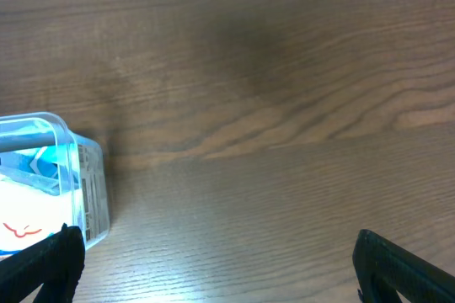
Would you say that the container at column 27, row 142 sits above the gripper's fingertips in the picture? yes
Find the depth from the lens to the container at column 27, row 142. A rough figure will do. ~11 inches
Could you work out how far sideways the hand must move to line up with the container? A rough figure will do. 8 inches to the left
